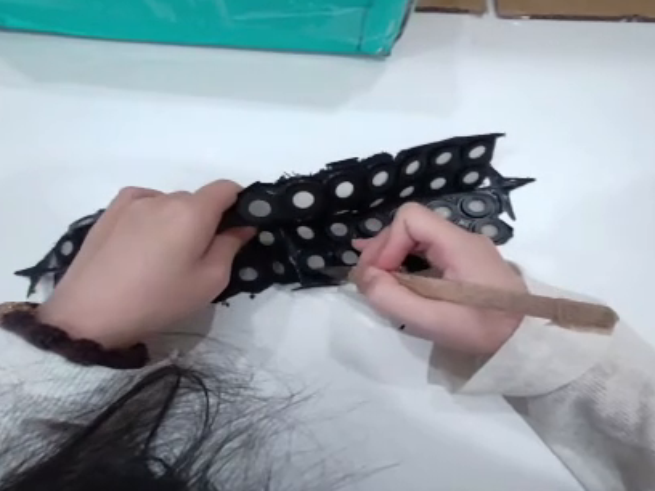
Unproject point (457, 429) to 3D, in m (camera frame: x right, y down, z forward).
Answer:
(0.070, 0.131, 0.258)

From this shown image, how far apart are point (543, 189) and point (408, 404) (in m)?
0.196

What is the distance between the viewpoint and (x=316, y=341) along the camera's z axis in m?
0.281

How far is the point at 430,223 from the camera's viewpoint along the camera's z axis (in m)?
0.226

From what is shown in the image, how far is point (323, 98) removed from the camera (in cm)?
34.5

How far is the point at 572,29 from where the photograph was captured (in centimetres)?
37.5

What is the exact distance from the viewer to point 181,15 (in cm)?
32.7

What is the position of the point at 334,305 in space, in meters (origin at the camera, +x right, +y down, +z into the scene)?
(0.004, 0.047, 0.290)

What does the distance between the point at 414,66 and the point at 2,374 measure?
0.336 m

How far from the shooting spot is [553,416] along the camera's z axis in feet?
0.786

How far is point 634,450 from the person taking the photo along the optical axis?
223mm

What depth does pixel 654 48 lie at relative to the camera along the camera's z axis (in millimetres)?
370

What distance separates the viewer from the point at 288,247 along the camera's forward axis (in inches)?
10.99

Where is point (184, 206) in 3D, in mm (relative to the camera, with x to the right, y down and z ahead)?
(-62, -22, 228)

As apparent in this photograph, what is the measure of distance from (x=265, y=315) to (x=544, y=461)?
183 mm

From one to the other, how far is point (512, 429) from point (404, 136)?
24.4 centimetres
